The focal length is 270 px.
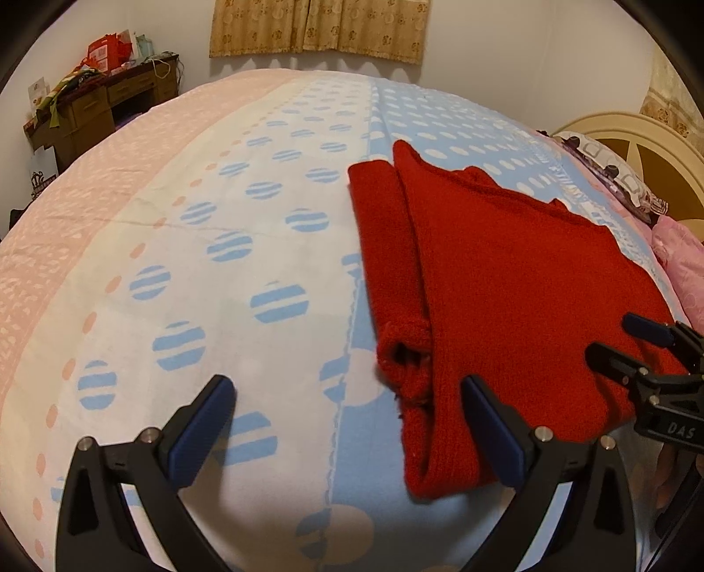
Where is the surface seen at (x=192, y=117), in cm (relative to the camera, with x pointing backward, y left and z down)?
(-34.3, 27.5, -33.1)

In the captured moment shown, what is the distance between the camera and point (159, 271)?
142mm

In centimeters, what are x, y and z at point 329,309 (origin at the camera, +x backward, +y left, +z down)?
(-14.2, 0.8, 0.5)

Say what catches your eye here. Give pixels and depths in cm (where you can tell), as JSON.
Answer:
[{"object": "cluttered wooden desk", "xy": [101, 97]}, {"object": "red knitted sweater", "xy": [505, 273], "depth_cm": 14.5}, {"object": "curtain", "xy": [320, 26]}, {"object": "cream headboard", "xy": [650, 145]}]

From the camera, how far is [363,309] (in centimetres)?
14.5

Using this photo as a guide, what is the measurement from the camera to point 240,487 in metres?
0.082

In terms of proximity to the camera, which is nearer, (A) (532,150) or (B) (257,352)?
(B) (257,352)

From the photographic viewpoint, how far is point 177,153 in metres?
0.249

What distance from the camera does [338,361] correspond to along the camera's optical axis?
0.125 m

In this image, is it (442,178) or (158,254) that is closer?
(158,254)

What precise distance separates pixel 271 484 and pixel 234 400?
4.0 centimetres

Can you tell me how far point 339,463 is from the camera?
9.5 cm

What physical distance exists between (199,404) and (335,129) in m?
0.360

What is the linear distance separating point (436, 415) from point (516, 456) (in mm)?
38

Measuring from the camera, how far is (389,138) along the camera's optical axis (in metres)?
0.312

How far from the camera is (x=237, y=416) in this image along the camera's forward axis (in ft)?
0.331

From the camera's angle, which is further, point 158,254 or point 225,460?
point 158,254

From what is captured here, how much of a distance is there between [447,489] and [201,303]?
0.488ft
